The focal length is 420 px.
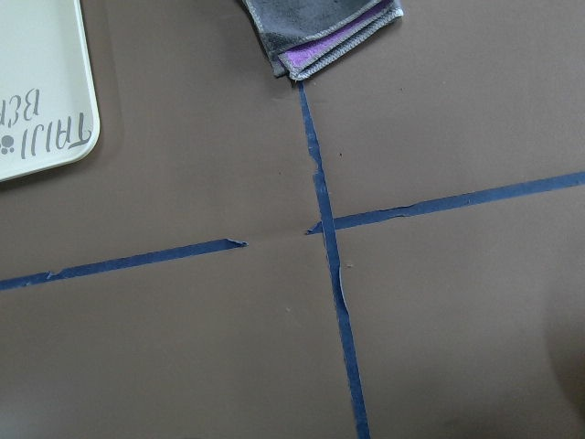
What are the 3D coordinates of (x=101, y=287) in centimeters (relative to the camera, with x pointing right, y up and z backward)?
(-18.0, -6.5, -39.5)

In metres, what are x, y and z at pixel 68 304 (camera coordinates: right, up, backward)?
(-0.214, -0.081, -0.400)

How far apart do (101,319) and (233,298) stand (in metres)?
0.130

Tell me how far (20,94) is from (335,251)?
13.77 inches

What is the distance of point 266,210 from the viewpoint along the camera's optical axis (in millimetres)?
371

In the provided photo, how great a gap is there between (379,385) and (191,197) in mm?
229

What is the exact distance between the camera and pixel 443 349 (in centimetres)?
33.9

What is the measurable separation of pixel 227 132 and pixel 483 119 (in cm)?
21.8

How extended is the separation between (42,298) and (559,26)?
51.5 centimetres

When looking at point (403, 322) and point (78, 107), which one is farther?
point (78, 107)

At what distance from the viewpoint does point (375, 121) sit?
35.9 centimetres

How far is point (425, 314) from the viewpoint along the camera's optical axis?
1.124ft

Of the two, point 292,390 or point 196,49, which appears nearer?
point 292,390

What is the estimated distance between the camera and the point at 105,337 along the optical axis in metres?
0.392

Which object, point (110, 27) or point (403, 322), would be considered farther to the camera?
point (110, 27)

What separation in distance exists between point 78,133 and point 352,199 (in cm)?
27.0

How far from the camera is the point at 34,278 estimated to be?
408mm

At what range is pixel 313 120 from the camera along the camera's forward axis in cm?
36.9

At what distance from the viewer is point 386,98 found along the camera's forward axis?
358 mm

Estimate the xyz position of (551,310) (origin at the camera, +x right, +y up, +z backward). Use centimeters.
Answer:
(19.9, -7.1, -32.6)

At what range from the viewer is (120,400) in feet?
1.265
